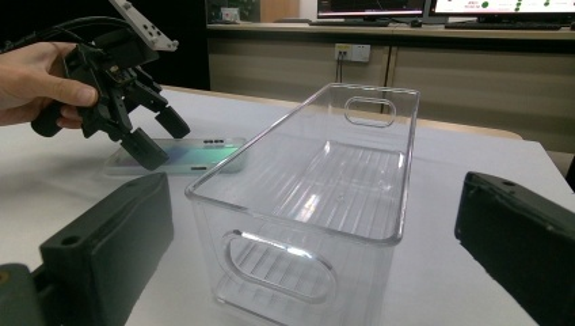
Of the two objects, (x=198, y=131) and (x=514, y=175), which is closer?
(x=514, y=175)

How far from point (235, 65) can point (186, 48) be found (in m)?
0.437

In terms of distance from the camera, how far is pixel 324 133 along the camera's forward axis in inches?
13.85

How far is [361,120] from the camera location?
347 mm

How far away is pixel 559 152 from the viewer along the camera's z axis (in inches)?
51.75

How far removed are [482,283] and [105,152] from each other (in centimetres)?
38.8

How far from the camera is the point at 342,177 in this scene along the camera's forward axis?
0.295 m

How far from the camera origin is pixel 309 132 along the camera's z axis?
29.8 centimetres

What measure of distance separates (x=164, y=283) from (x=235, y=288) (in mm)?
48

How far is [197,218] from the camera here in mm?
141

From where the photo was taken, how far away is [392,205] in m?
0.252

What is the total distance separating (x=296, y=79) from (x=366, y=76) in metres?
0.375

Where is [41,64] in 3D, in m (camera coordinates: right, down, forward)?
(-0.208, -0.083, 0.247)

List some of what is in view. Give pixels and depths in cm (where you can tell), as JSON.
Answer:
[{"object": "clear bin", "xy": [319, 197]}, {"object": "case", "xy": [197, 158], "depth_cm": 33.4}]

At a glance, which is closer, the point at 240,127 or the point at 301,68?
the point at 240,127

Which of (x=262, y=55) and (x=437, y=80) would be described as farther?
(x=262, y=55)

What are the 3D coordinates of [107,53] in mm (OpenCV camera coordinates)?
(-170, -103, 278)

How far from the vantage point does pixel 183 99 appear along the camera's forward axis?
21.56 inches
